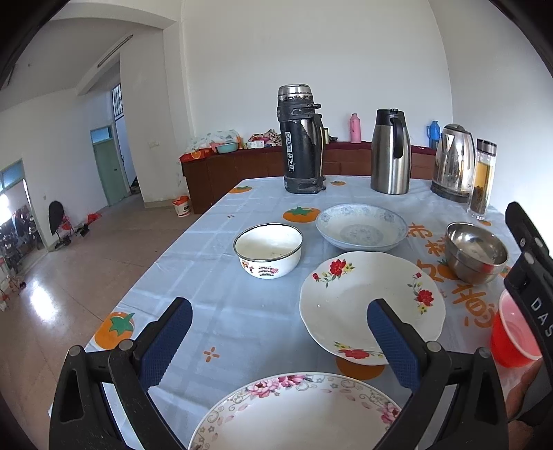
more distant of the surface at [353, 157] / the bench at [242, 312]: The surface at [353, 157].
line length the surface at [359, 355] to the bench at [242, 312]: 0.15m.
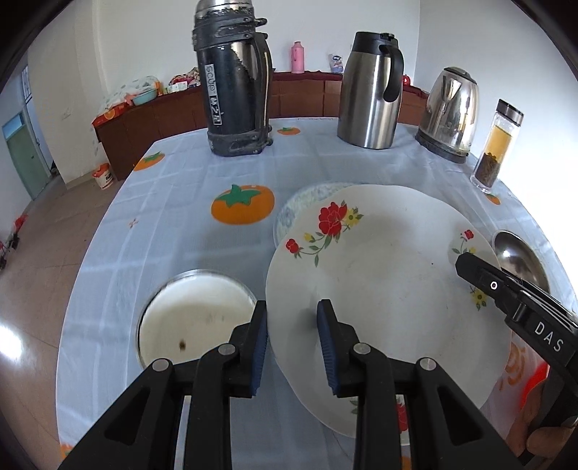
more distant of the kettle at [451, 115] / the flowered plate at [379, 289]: The kettle.
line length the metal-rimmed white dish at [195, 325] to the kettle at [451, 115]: 0.63m.
